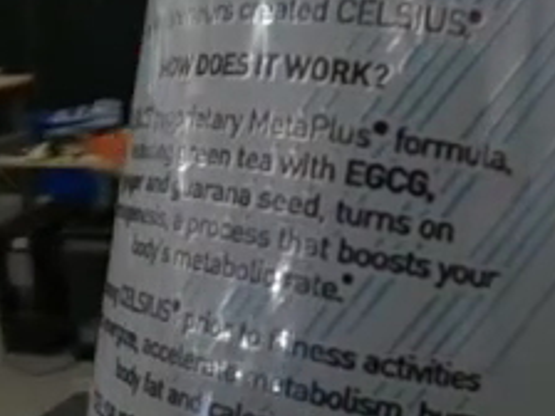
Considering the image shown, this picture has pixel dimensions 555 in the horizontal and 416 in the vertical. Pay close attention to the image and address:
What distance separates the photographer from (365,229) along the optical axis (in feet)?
0.208

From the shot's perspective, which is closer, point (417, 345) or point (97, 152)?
point (417, 345)

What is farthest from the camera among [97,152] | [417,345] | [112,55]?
[112,55]

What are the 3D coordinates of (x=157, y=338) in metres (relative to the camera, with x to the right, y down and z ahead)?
(-0.011, 0.012, 0.070)

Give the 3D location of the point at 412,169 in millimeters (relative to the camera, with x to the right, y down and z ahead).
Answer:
(10, -3, 64)

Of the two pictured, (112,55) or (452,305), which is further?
(112,55)

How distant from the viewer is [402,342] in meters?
0.062

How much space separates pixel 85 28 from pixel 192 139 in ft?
14.386

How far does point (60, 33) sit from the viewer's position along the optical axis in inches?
167.55

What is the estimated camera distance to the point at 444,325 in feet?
0.205

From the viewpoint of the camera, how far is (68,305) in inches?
126.04

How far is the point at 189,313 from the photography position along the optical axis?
2.67 inches

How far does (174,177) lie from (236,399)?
2.1cm

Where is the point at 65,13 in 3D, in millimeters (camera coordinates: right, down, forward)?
(-1099, -995, 4249)

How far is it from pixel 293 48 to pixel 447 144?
15 mm

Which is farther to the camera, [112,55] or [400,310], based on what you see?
[112,55]

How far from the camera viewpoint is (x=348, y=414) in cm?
6.2

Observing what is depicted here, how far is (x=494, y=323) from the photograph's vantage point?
2.47 inches

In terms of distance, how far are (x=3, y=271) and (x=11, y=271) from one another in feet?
0.098

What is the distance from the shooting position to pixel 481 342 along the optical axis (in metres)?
0.063

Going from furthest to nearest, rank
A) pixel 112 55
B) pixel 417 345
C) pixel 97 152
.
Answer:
pixel 112 55, pixel 97 152, pixel 417 345

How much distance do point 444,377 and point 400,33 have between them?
0.089 ft
